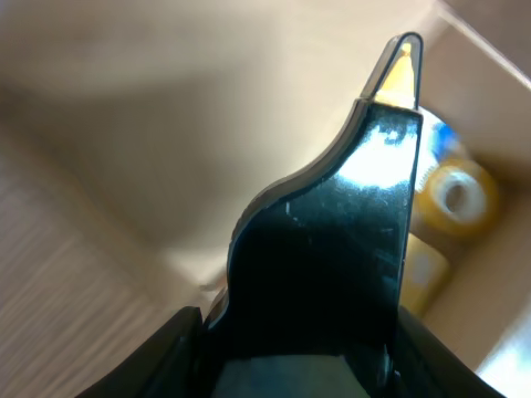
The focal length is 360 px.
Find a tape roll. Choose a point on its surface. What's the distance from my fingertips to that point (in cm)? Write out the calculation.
Where the fingertips would meet: pixel (286, 326), depth ≈ 9.5 cm
Tape roll: pixel (457, 199), depth ≈ 26.5 cm
Ahead = object depth − fingertip depth = 26.5 − 9.5 = 17.0 cm
Right of the fingertips ≈ 12.5 cm
Down from the fingertips ≈ -3.4 cm
Total distance = √(ahead² + right² + down²) = √(17.0² + 12.5² + (-3.4)²) = 21.4 cm
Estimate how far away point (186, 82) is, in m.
0.282
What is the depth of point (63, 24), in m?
0.283
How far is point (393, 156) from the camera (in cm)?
7.2
